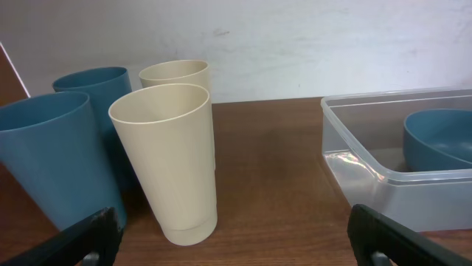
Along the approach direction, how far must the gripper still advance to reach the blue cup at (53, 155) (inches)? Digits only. 4.3
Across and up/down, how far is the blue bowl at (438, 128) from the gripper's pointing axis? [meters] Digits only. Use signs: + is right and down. (0.309, 0.080)
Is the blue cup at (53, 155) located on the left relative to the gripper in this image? yes
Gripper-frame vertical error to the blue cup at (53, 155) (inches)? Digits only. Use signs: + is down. 1.5
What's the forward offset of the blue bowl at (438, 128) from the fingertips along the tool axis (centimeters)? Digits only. 26.0
